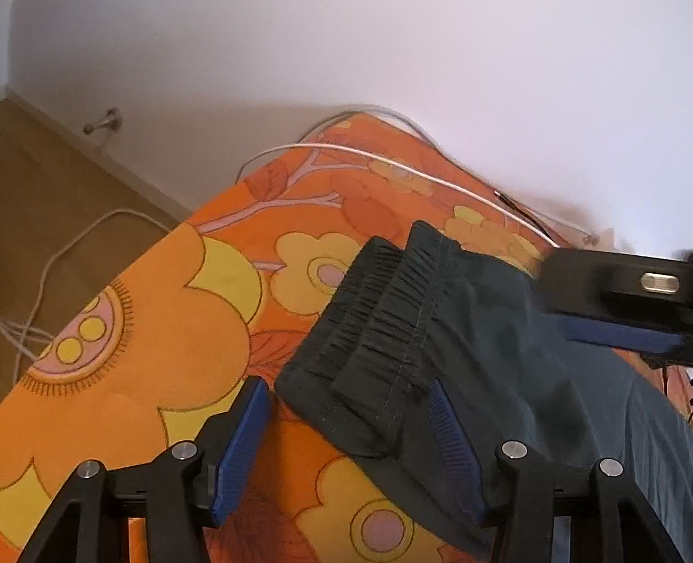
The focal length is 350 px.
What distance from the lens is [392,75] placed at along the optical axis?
0.313 metres

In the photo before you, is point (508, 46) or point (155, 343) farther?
point (508, 46)

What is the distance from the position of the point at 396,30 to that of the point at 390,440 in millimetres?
359

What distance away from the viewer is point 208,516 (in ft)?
0.184

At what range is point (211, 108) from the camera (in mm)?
399

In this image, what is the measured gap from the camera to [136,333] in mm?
106

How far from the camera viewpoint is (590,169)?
0.288 metres

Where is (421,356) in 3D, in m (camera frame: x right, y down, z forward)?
(0.029, 0.029, 0.129)

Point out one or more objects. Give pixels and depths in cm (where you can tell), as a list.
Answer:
- pants (502, 370): 14.2 cm
- gathered elastic waistband (390, 302)
- bed (130, 347): 10.2 cm

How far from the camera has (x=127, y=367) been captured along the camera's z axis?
97 millimetres

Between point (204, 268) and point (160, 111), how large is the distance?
17.55 inches

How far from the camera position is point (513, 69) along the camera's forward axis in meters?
0.265

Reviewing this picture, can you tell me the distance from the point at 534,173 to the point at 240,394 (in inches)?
13.99

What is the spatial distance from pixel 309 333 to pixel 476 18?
33.4 centimetres

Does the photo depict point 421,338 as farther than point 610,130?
No

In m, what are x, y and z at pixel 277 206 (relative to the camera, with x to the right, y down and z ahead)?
(-0.037, -0.041, 0.179)

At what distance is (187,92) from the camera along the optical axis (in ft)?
1.291

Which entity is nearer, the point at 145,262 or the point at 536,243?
the point at 145,262
